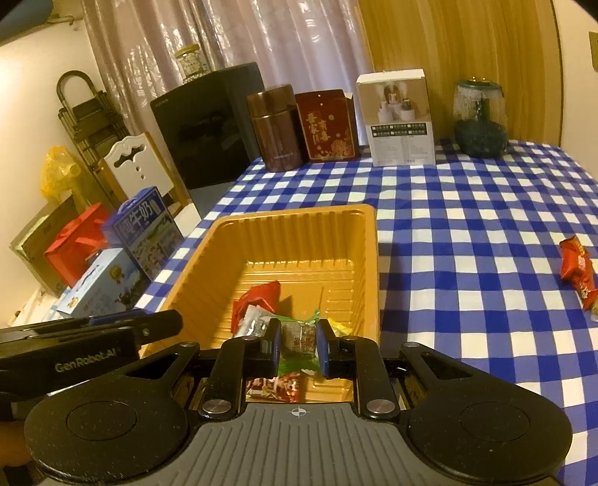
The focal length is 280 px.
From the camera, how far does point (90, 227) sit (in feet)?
2.980

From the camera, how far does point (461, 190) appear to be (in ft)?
1.327

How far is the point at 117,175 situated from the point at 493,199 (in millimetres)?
1427

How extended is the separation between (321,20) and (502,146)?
1.155 meters

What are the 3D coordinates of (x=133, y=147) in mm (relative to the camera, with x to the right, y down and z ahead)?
(-856, -579, 1187)

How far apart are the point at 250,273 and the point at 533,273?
0.369 m

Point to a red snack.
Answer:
(578, 273)

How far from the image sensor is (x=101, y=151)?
159.4 centimetres

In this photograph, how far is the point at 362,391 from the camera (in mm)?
63

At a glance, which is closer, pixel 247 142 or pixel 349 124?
pixel 349 124

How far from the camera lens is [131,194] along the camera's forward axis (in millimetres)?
1176

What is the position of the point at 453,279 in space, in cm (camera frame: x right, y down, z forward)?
(17.6, 2.4, 28.1)

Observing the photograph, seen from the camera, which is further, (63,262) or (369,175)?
(63,262)

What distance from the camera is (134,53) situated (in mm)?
1270

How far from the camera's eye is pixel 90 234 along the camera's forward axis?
2.957 feet

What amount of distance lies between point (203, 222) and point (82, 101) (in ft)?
6.691

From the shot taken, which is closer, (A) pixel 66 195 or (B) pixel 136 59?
(A) pixel 66 195

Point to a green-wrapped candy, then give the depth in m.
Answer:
(299, 338), 0.128 m

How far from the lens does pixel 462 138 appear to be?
47.5cm
